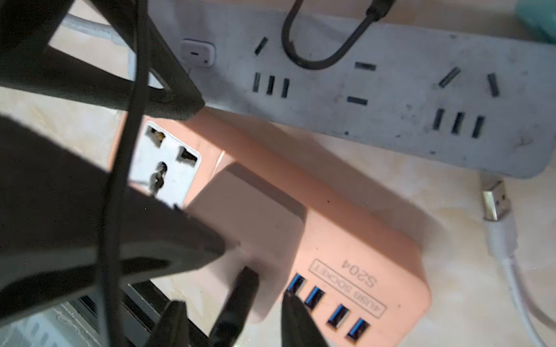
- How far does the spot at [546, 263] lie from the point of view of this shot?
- Depth: 16.6 centimeters.
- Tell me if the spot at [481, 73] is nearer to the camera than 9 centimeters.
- no
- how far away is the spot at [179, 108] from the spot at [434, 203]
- About 12.4 centimeters apart.
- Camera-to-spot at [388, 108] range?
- The depth is 13.3 centimeters.
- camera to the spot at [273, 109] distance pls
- I'd estimate 14.3 centimeters.
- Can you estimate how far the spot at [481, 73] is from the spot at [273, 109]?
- Just about 7.6 centimeters.
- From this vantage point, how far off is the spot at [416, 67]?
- Around 12.7 centimeters.
